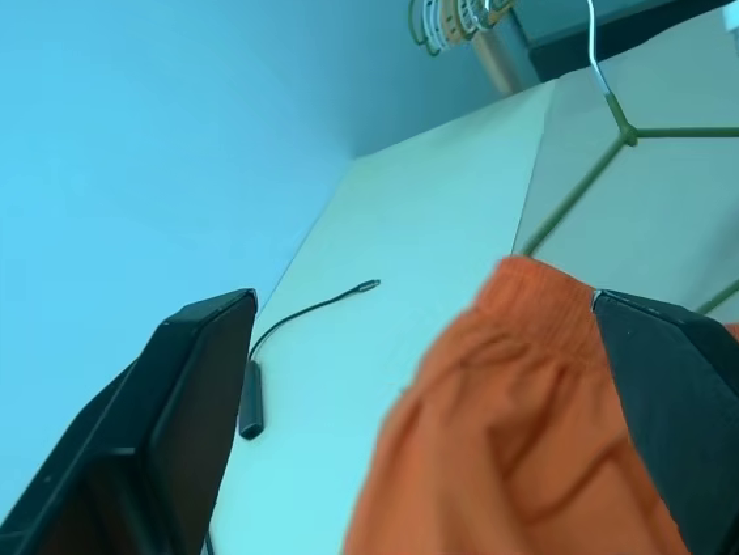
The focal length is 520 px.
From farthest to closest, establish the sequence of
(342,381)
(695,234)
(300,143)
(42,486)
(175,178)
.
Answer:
(300,143)
(175,178)
(342,381)
(695,234)
(42,486)

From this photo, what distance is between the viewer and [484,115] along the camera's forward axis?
2.578 feet

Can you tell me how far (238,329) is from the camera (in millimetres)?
95

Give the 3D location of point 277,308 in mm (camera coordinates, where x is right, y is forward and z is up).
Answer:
(-132, 748, -45)

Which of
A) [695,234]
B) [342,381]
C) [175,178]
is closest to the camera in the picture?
[695,234]

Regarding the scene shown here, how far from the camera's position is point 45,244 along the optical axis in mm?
558

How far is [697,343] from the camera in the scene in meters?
0.074

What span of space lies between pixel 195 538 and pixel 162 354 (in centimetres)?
2.7

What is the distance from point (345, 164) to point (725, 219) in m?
0.647

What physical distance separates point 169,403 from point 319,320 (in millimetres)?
582

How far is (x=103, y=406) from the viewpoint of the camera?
6.6 cm

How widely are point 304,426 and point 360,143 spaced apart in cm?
60.2

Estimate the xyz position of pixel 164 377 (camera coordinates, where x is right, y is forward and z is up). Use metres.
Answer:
(-0.027, 0.069, -0.013)

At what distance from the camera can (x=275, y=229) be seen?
2.585 feet

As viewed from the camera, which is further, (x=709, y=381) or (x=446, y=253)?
(x=446, y=253)

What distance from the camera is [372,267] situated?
65.7 centimetres

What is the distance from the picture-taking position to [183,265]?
0.667m

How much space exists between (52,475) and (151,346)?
0.020 meters

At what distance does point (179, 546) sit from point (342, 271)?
63.6 cm

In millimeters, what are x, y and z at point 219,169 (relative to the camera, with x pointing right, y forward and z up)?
(-212, 731, 152)

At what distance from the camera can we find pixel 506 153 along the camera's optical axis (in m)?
0.655

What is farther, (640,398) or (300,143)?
(300,143)
